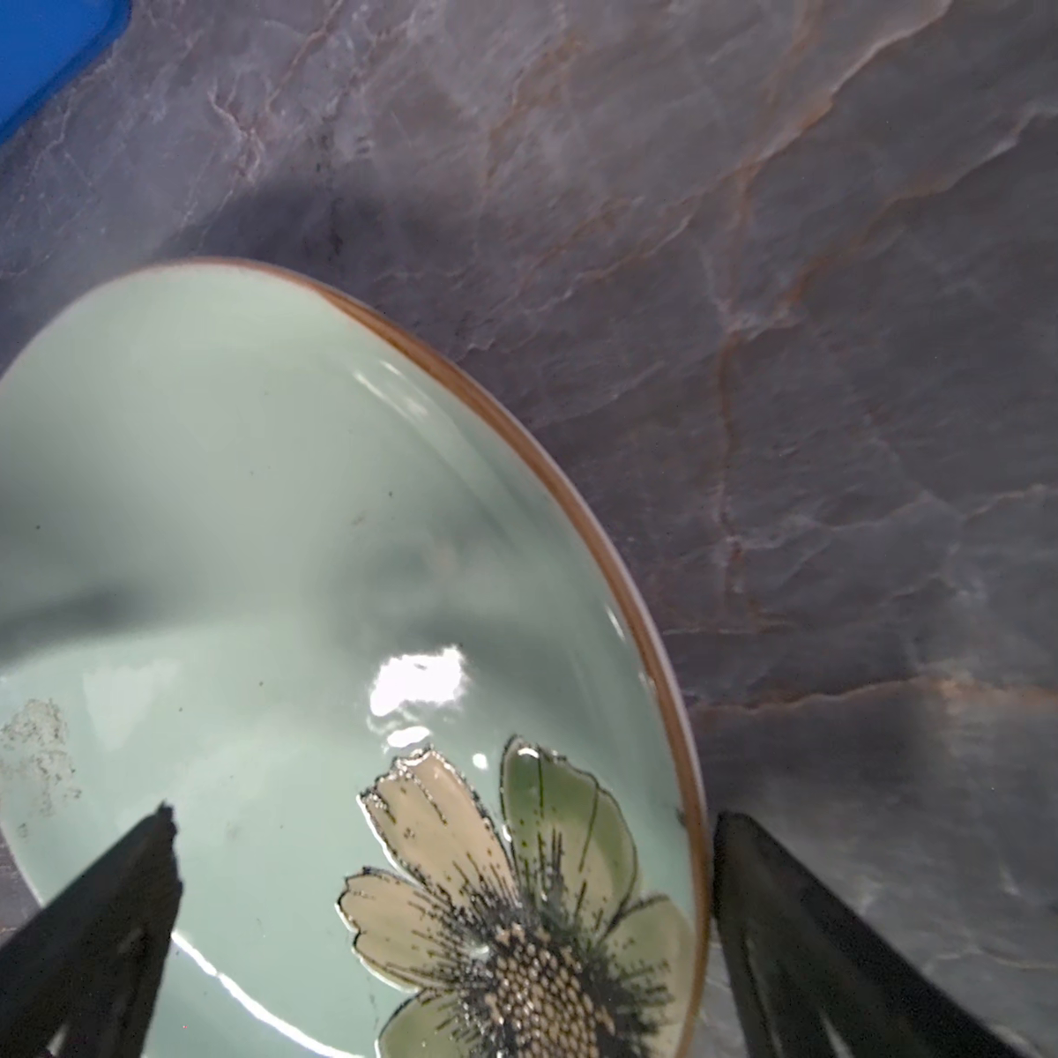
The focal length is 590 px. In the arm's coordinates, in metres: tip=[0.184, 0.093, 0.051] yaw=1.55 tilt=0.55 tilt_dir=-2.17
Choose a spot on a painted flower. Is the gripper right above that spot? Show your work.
Painted flower: pixel (511, 915)
Where the gripper would land: (496, 761)
Error right in the image ≈ 0.005 m
Error up in the image ≈ -0.029 m
Image right, in the arm's axes = (cos(yaw), sin(yaw)) = (cos(1.55), sin(1.55)) = (0.021, 1.000)
Image up, in the arm's axes = (-sin(yaw), cos(yaw)) = (-1.000, 0.021)
Move = error right · image right + error up · image up = 0.005 · (0.021, 1.000) + (-0.029) · (-1.000, 0.021) = (0.029, 0.004) m
Goal = tip + move = (0.184, 0.093) + (0.029, 0.004) = (0.213, 0.097) m
Length of the move = √(0.029² + 0.004²) = 0.029 m
Lined up (within 0.02 m)? 0.029 ≥ 0.02, so no
